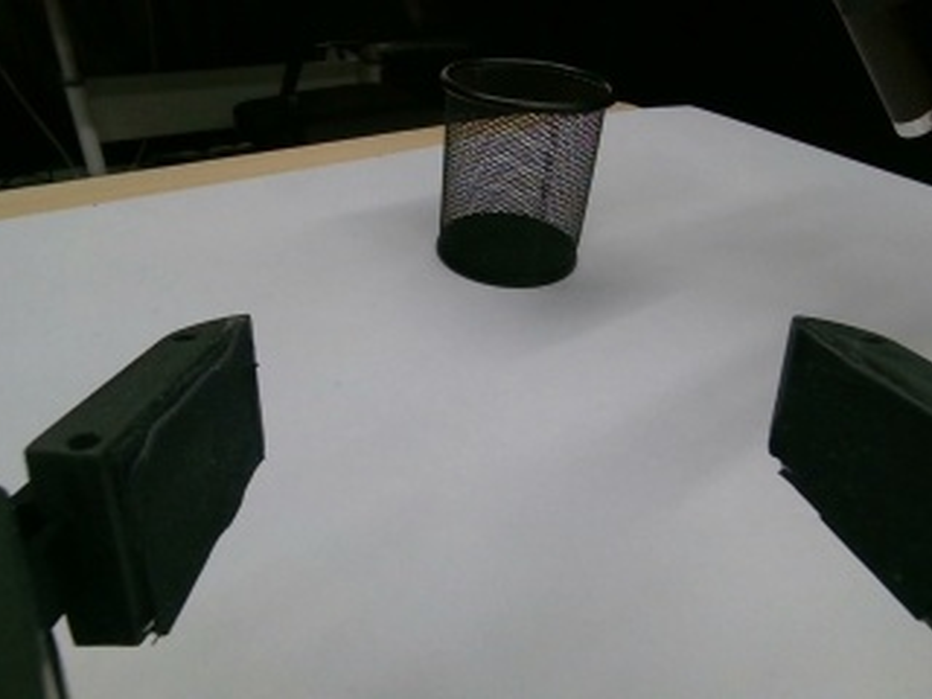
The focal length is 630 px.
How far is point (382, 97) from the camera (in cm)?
136.6
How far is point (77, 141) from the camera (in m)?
1.655
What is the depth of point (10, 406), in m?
0.244
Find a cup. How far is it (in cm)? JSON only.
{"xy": [525, 106], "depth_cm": 28.8}
